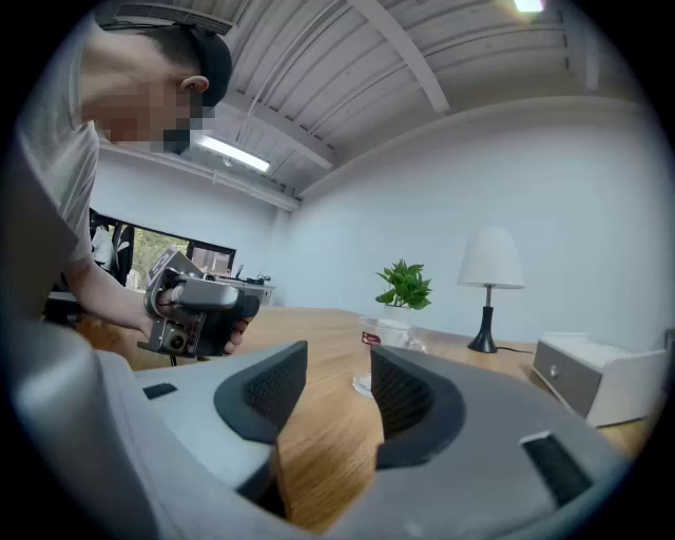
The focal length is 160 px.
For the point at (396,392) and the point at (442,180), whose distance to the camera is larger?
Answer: The point at (442,180).
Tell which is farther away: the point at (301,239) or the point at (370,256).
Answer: The point at (301,239).
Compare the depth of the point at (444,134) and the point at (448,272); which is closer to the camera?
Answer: The point at (448,272).
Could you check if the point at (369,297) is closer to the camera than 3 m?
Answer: Yes.
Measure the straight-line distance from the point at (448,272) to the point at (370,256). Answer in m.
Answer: Roughly 0.69 m.
